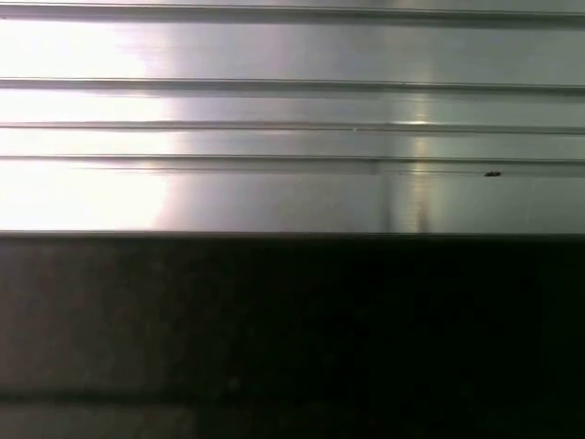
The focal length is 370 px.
Relative to the camera, the spot at pixel (529, 62) sits at a depth of 7.9 inches.
A straight line from the spot at pixel (152, 46) to the spot at pixel (525, 221) would be 8.8 inches long.
The range from the camera to the spot at pixel (152, 46) is 7.7 inches.
From the viewpoint of this photo, the spot at pixel (535, 186) is 8.1 inches away.
The spot at pixel (8, 36) sits 7.7 inches from the camera.
The estimated distance from the spot at pixel (8, 36) to the spot at pixel (552, 67) is 11.5 inches.
The picture puts the spot at pixel (552, 67) at a depth of 7.9 inches.
Measured from the camera, the spot at pixel (525, 221) is 8.0 inches away.
